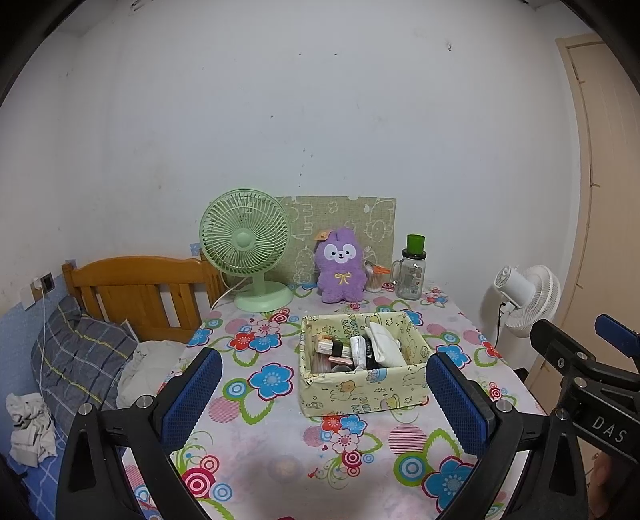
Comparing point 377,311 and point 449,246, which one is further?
point 449,246

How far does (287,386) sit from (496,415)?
0.389 metres

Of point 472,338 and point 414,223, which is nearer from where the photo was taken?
point 472,338

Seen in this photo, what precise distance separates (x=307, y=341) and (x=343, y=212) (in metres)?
0.461

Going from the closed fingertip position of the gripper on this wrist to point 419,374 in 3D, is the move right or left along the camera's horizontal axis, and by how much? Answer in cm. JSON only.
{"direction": "right", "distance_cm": 13.5}

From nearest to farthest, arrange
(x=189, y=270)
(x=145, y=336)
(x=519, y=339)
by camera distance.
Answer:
(x=189, y=270) → (x=145, y=336) → (x=519, y=339)

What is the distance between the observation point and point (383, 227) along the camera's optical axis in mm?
758

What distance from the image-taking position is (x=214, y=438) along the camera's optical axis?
0.938ft

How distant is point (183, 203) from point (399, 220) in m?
0.708

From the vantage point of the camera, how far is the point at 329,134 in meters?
0.640

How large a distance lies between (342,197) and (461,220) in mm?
429

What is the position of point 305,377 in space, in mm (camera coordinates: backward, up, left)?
(-294, -124, 22)

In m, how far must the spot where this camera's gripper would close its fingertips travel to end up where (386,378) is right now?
0.219

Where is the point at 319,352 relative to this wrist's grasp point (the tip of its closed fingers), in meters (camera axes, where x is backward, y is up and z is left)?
(-0.266, -0.086, 0.006)

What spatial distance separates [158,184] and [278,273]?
0.534 meters

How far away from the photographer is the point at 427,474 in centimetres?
22.7

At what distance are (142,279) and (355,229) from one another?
801 millimetres

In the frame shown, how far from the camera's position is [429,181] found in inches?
27.59

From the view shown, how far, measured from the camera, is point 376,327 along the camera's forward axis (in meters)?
0.407

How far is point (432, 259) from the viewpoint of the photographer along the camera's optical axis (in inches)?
31.60

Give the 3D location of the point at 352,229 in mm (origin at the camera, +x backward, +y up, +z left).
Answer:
(-758, 155, -92)

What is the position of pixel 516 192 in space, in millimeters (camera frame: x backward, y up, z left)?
(-702, 343, -763)

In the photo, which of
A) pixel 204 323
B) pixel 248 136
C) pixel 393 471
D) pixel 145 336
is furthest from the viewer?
pixel 145 336

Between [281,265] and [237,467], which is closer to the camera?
[237,467]

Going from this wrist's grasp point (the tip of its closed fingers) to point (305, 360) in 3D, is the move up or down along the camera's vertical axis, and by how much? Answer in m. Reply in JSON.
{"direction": "down", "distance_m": 0.078}

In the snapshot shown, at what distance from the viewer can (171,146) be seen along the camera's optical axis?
2.009 ft

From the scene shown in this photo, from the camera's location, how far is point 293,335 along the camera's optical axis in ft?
1.795
